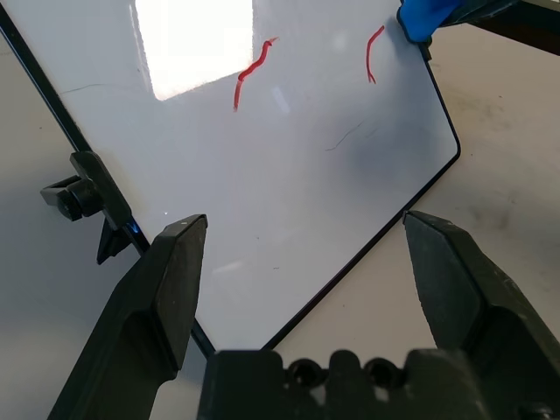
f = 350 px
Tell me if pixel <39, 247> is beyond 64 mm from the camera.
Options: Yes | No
Yes
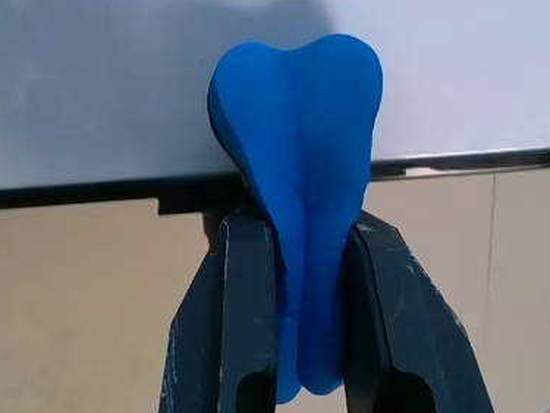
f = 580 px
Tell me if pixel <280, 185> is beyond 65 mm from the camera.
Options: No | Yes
Yes
